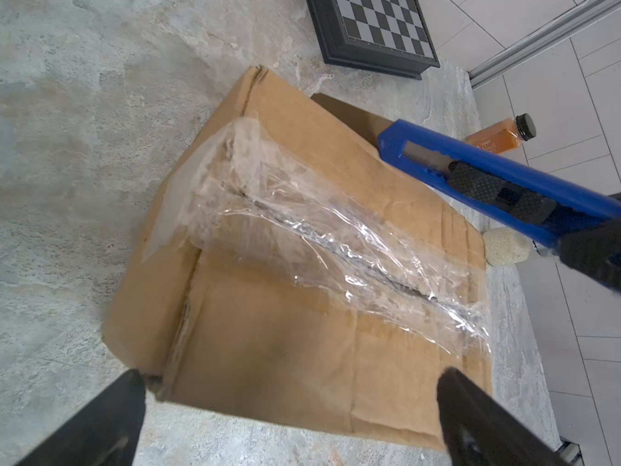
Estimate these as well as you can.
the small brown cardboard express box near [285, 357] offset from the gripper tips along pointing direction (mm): 15
